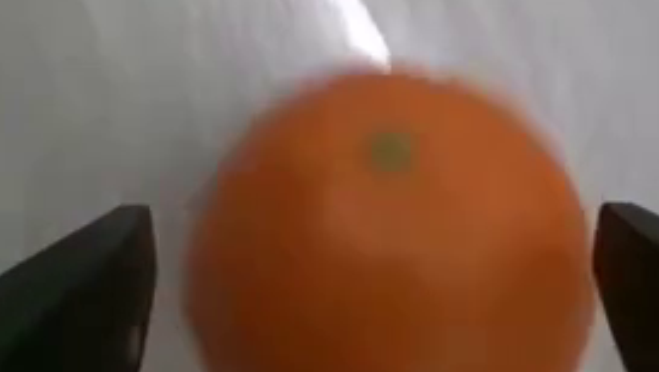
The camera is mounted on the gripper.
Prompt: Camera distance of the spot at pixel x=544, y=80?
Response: 18.8 centimetres.

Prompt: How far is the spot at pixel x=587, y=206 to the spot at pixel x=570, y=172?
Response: 0.9 centimetres.

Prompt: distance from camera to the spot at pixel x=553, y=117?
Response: 18.9 centimetres.

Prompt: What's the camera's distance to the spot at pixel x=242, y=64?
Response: 18.4 centimetres.

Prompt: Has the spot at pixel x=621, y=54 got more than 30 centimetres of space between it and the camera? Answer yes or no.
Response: No.

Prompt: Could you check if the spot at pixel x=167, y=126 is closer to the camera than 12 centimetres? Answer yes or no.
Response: No.

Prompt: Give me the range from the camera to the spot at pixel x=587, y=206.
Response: 19.0 centimetres.

